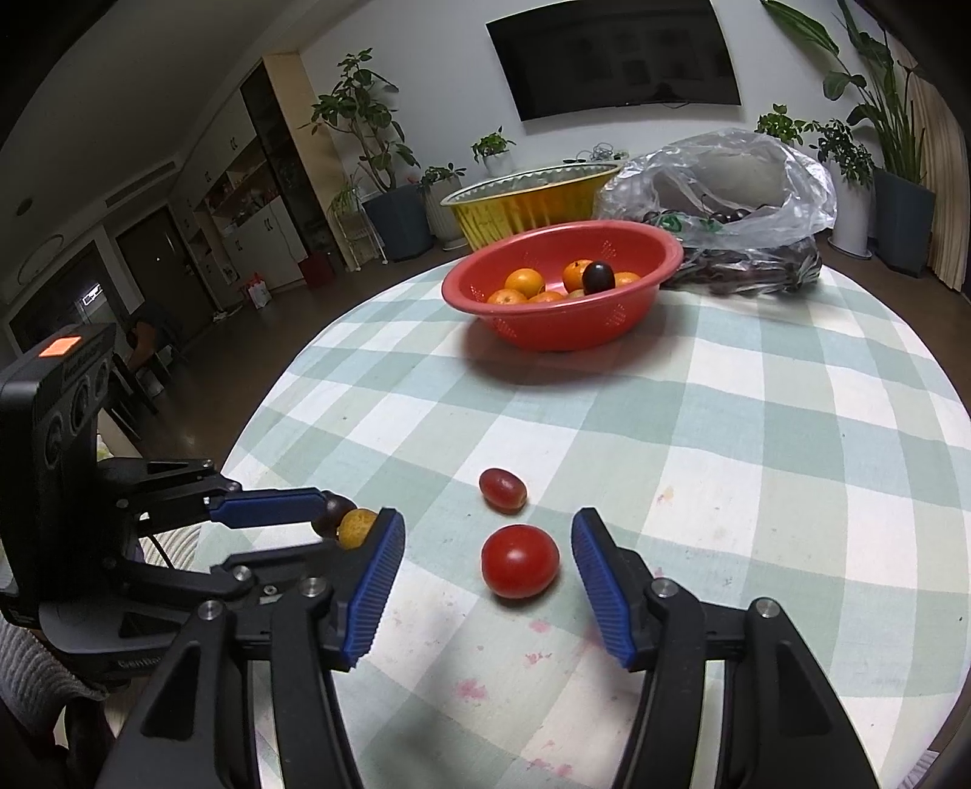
At what distance from the camera does the red tomato near (x=521, y=557) appear?
1: 0.136 m
2: 0.286 m
1: 0.136 m
Ignore everything else; how wide is the red tomato near (x=521, y=557)?
1: 0.020 m
2: 0.049 m
3: 0.031 m
4: 0.078 m
3: 0.031 m
Width of the red grape near (x=500, y=486) please.
1: 0.013 m
2: 0.026 m
2: 0.026 m
which one is more distant the red colander bowl or the red grape near (x=500, y=486)
1: the red colander bowl
2: the red grape
1: the red colander bowl
